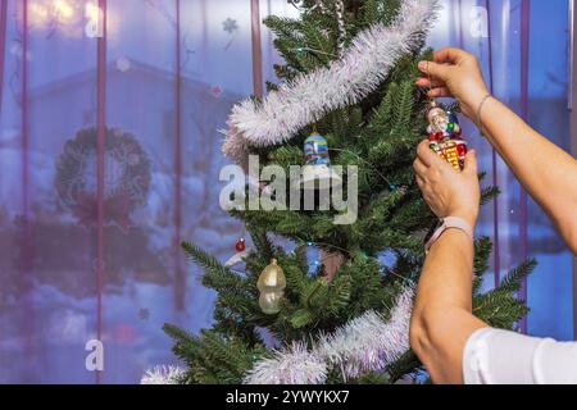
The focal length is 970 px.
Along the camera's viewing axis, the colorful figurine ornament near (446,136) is 1.47 meters out.
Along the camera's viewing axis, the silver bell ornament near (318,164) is 1.49 meters out.
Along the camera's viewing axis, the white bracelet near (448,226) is 1.38 meters out.
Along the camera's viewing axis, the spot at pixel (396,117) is 1.53 meters out.
